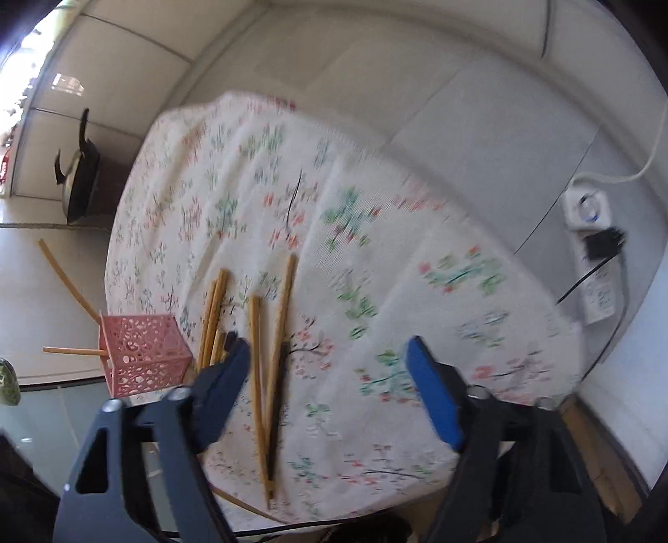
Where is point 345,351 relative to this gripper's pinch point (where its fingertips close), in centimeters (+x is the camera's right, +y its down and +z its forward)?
(1.0, 1.5, 4.3)

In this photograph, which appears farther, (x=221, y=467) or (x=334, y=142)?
(x=221, y=467)

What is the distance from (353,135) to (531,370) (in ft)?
1.616

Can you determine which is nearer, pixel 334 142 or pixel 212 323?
pixel 334 142

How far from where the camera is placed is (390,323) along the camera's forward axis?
0.158 metres

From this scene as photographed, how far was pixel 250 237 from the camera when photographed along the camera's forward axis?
0.214 m

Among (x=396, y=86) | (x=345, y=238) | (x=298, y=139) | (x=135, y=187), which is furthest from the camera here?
(x=396, y=86)

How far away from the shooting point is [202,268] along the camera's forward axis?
244 mm

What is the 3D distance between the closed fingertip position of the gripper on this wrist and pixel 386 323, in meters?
0.046

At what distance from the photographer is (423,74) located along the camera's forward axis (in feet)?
1.274

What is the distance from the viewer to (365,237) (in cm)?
16.5

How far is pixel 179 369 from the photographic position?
25.4 cm

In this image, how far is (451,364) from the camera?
0.453ft

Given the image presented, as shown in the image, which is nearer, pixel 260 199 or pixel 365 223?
pixel 365 223

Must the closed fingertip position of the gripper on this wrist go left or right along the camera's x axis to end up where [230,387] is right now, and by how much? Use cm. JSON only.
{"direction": "left", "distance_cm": 3.9}

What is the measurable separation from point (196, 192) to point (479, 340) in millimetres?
308

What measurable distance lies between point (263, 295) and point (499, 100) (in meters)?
0.527

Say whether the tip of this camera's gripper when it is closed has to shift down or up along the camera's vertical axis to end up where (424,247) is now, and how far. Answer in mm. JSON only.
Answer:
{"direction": "up", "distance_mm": 54}

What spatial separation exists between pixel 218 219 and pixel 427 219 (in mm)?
190

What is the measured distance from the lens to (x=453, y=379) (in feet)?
0.261

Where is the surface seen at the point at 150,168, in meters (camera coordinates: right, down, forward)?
(-0.299, -0.180, 0.327)

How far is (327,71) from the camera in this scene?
49.4 cm

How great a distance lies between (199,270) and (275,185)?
0.403ft

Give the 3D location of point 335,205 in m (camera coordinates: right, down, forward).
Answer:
(0.004, -0.049, 0.176)

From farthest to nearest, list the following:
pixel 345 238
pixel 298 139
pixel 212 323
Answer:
pixel 212 323
pixel 298 139
pixel 345 238

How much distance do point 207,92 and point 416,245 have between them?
1.065 meters

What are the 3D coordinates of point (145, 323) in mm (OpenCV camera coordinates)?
(-215, 55, 241)
